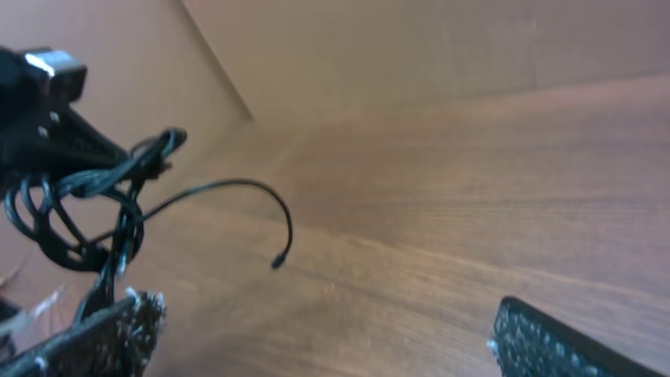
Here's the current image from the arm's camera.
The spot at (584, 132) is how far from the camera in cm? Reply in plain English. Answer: The estimated depth of the spot at (584, 132) from the camera is 46.5 centimeters.
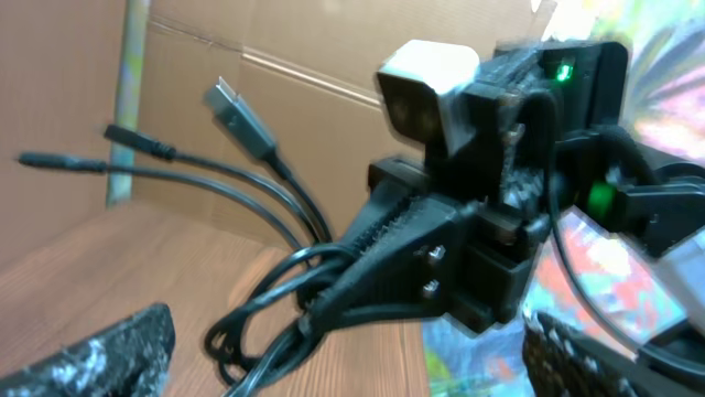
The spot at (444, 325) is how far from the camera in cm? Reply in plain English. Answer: The estimated depth of the spot at (444, 325) from the camera is 102.9 centimeters.
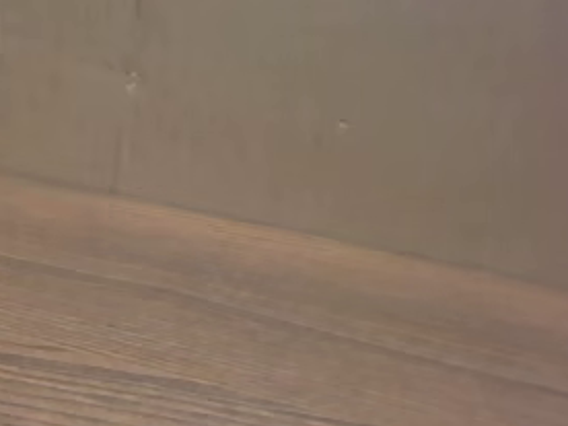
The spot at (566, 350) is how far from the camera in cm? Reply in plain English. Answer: The estimated depth of the spot at (566, 350) from the camera is 54.3 centimeters.
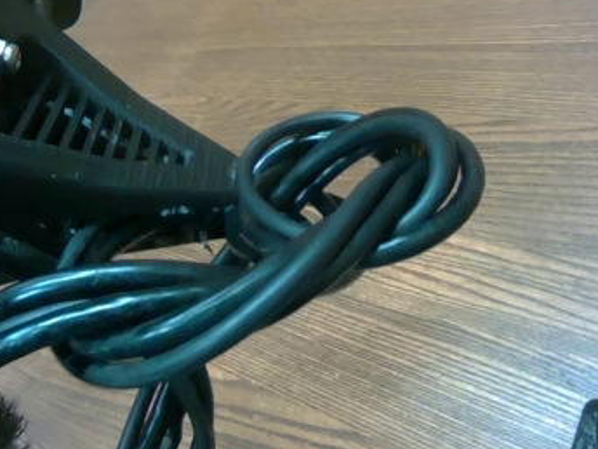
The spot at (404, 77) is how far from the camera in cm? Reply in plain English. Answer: The estimated depth of the spot at (404, 77) from the camera is 55.9 centimeters.
